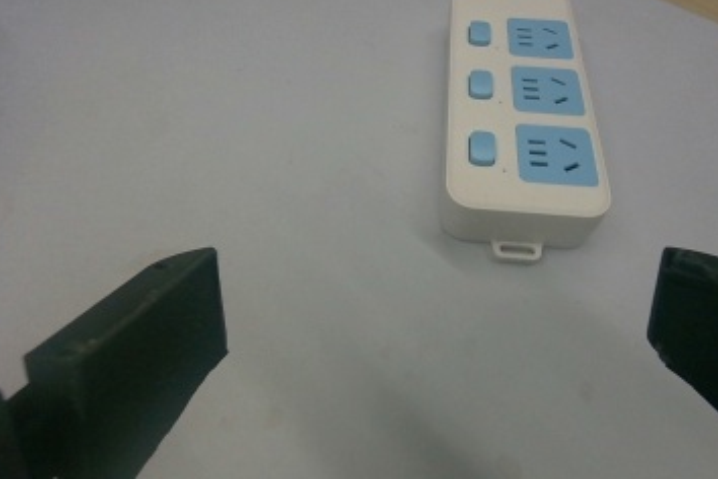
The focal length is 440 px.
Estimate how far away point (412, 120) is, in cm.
24.8
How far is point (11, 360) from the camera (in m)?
0.176
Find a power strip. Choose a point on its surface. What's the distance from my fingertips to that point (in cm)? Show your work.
Where the fingertips would meet: at (431, 260), depth ≈ 11.2 cm
Power strip: at (520, 122), depth ≈ 20.7 cm
Ahead = object depth - fingertip depth = 20.7 - 11.2 = 9.5 cm
Right of the fingertips ≈ 4.9 cm
Down from the fingertips ≈ -5.9 cm
Total distance = sqrt(ahead^2 + right^2 + down^2) = sqrt(9.5^2 + 4.9^2 + (-5.9)^2) = 12.2 cm
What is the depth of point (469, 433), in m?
0.163
